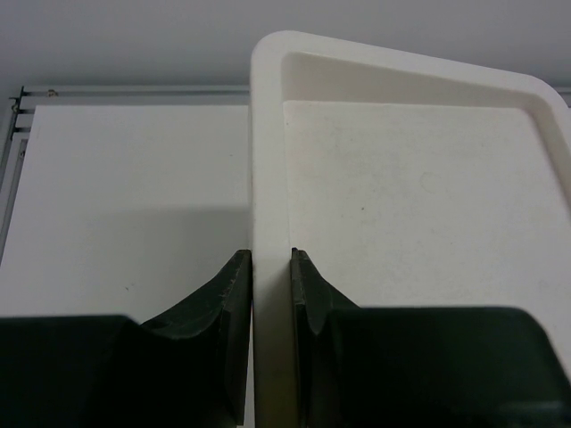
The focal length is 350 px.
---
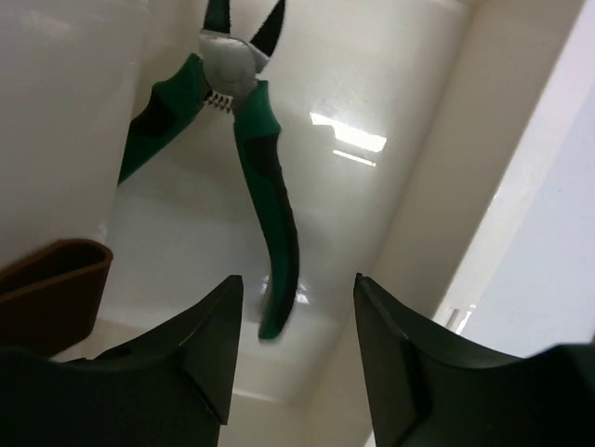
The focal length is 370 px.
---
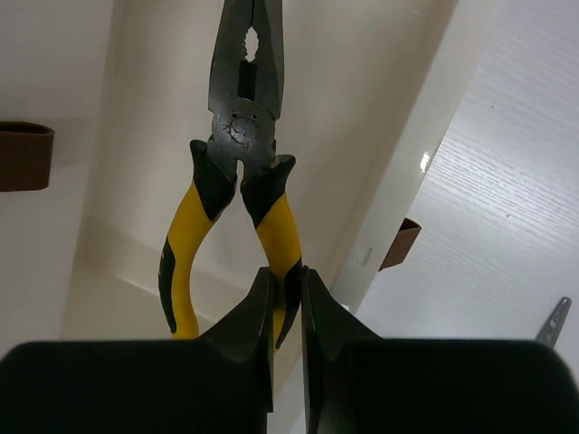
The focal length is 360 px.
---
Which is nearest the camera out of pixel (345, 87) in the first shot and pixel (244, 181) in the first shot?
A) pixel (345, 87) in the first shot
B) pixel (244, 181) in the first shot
A) pixel (345, 87) in the first shot
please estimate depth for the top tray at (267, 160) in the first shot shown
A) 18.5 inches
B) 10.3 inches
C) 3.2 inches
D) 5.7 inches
D) 5.7 inches
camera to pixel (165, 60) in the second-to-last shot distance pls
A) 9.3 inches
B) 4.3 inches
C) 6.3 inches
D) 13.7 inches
C) 6.3 inches
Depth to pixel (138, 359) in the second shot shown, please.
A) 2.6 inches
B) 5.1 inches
A) 2.6 inches
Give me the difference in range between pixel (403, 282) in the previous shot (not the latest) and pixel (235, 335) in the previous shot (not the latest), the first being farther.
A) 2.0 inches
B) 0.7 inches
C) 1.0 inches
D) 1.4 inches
D) 1.4 inches
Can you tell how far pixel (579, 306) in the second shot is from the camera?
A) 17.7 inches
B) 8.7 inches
B) 8.7 inches
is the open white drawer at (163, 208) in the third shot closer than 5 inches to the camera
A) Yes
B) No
B) No
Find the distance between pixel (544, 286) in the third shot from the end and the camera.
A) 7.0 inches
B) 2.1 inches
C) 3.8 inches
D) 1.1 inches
A) 7.0 inches
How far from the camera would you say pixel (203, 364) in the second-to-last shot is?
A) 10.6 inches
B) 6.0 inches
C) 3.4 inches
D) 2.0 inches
C) 3.4 inches
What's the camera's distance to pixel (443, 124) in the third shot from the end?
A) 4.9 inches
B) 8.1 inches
B) 8.1 inches
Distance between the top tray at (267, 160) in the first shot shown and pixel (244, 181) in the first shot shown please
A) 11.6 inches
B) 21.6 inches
A) 11.6 inches
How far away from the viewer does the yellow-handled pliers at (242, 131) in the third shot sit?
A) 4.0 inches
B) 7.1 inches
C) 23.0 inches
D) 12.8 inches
A) 4.0 inches
